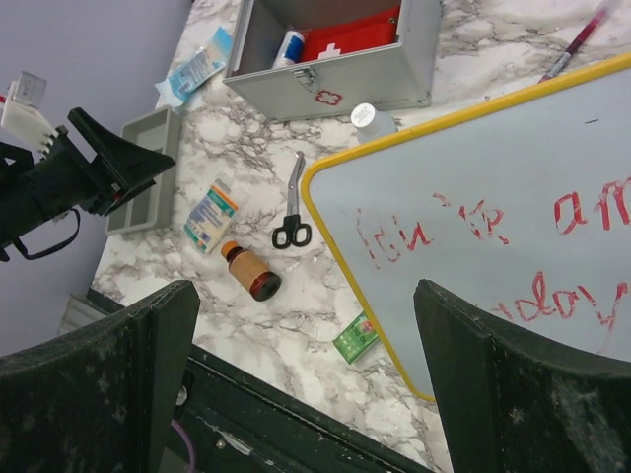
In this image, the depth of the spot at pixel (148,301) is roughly 11.6 centimeters.
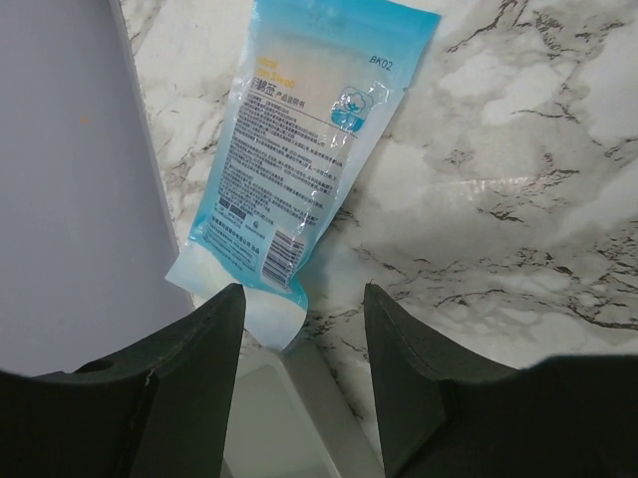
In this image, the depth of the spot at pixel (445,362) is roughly 7.6 centimeters.
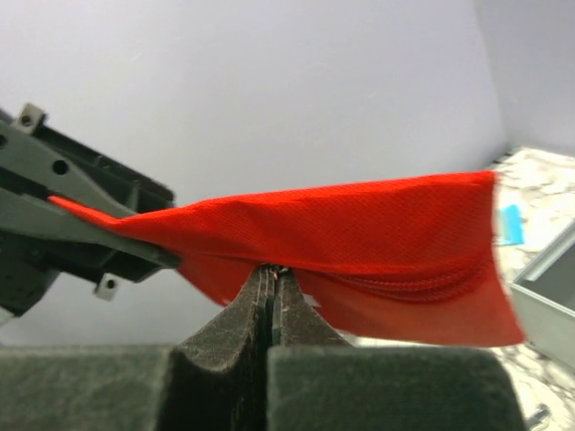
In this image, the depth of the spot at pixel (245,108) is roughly 66.0 centimeters.
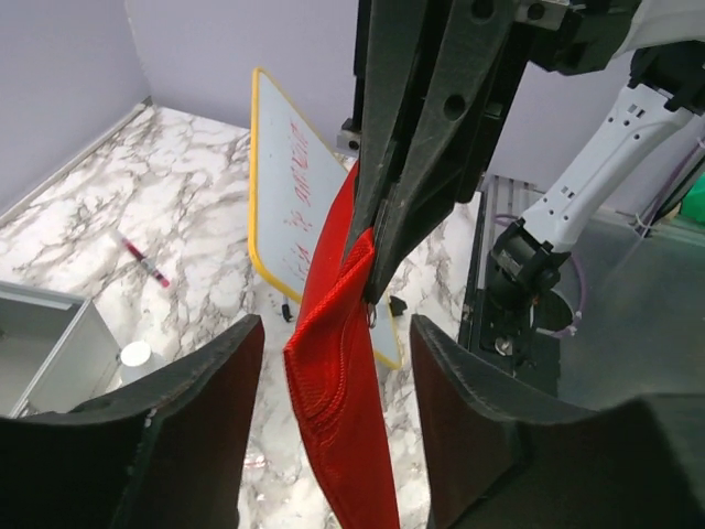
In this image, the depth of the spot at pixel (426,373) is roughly 11.7 centimeters.
